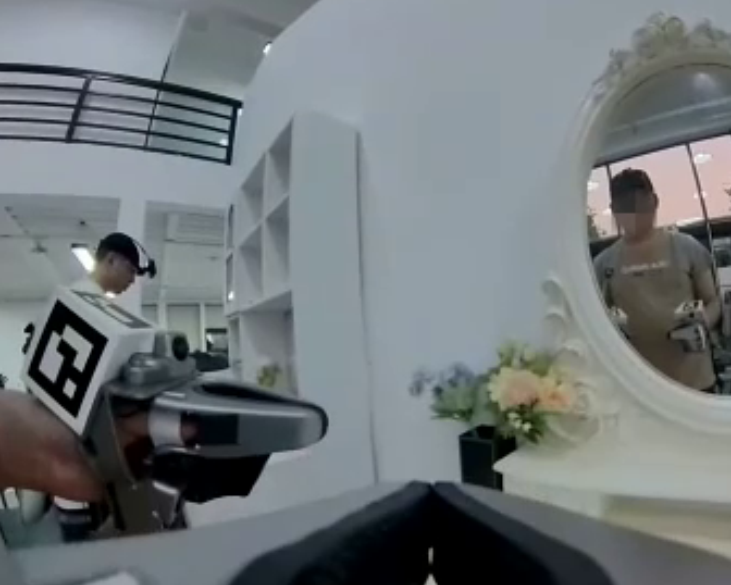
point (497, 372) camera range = 0.57 m.
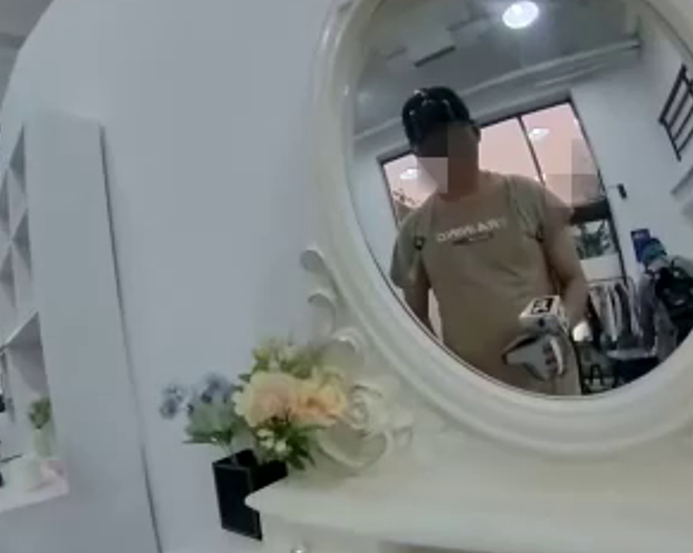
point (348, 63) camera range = 0.54 m.
